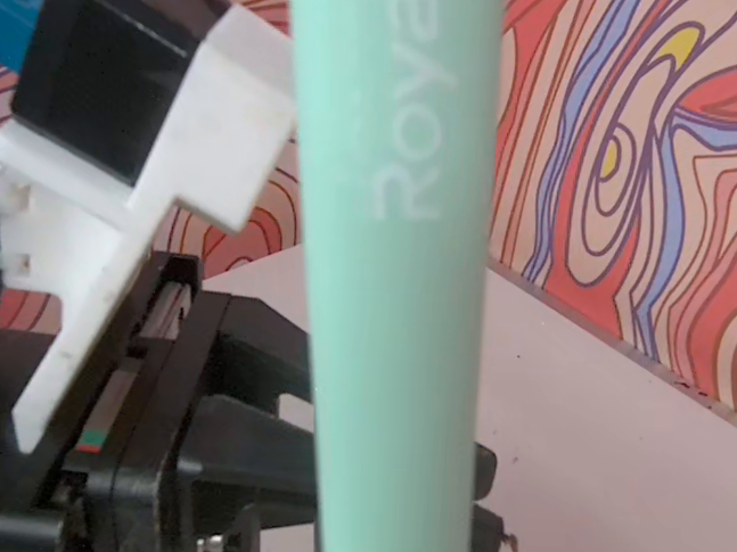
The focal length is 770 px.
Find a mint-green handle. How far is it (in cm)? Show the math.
Position in the image: (373, 232)
Edge pixels: (300, 132), (493, 132)
Span in pixels = 493 - 300 = 193 px
Real span ~ 1.2 cm
Depth = focal length * real span / span in pixels = 770 * 1.2 / 193 = 4.8 cm
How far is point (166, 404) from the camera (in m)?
0.172
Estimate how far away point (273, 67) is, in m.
0.139
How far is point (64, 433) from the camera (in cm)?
16.3
